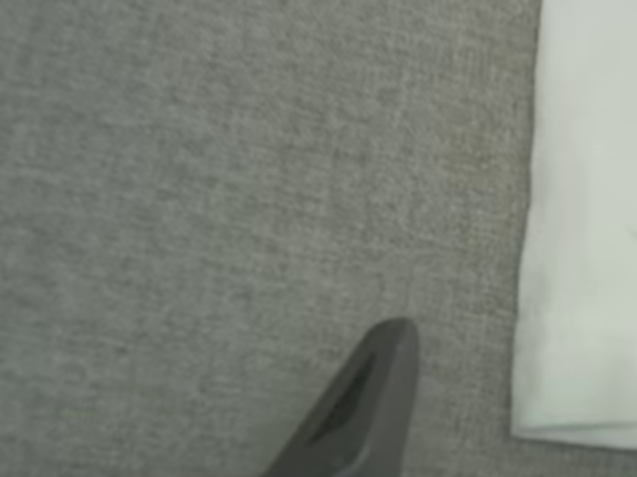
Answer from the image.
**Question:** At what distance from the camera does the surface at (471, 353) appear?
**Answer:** Around 11.1 cm

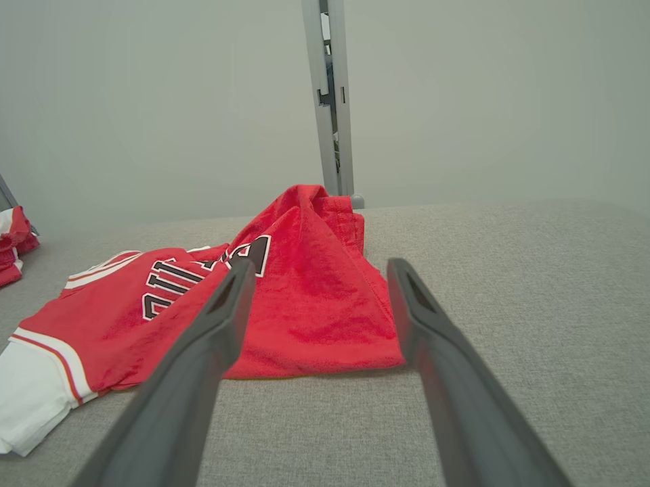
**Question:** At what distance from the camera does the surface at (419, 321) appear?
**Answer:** Around 8.5 cm

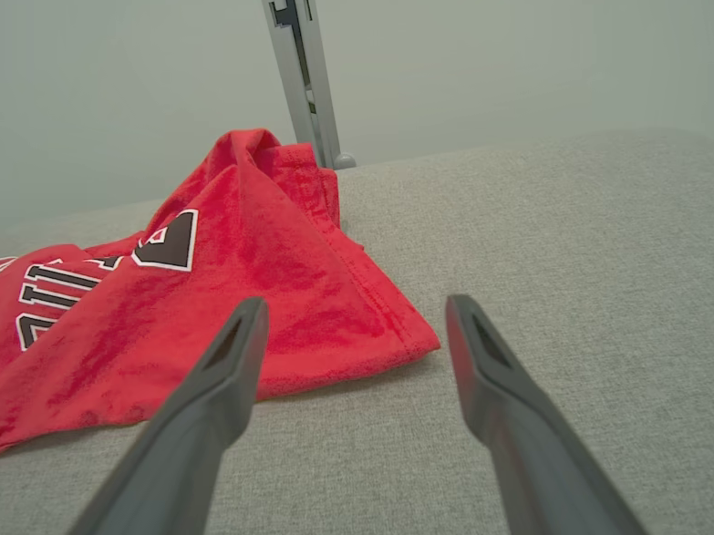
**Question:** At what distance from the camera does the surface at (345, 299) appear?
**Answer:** Around 26.7 cm

